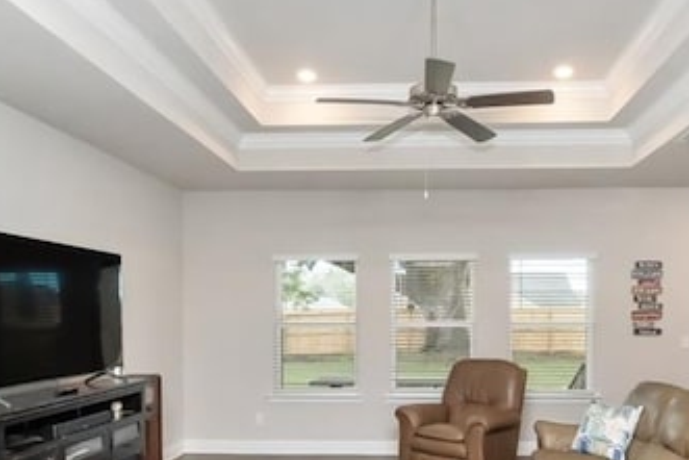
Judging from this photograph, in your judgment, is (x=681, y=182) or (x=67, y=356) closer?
(x=67, y=356)

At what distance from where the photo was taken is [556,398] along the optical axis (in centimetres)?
589

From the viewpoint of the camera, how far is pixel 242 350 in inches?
253

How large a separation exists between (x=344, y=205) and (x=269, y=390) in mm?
2070

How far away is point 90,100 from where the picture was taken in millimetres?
3989

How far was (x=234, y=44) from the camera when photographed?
4.36 metres

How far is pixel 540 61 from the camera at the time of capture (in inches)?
173

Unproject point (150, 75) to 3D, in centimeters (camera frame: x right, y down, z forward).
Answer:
(-115, -91, 402)

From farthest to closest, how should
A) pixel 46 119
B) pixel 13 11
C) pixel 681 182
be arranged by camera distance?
pixel 681 182, pixel 46 119, pixel 13 11

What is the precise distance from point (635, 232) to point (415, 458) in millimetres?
3199

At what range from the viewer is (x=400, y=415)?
16.8 ft

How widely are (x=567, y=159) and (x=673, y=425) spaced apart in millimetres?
2654

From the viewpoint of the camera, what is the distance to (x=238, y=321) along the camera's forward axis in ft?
21.2

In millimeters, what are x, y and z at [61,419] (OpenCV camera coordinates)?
(-1658, 1138, 3719)

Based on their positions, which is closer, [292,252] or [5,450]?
[5,450]

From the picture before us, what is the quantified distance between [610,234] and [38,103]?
5015mm

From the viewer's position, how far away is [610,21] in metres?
3.80

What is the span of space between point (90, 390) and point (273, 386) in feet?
8.25

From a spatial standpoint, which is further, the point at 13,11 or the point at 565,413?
the point at 565,413

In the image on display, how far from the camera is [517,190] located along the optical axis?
6.18 metres

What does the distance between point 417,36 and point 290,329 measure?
136 inches

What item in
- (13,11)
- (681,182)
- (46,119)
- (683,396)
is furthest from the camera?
(681,182)

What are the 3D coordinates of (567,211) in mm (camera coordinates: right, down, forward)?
(2289, -179, 6125)
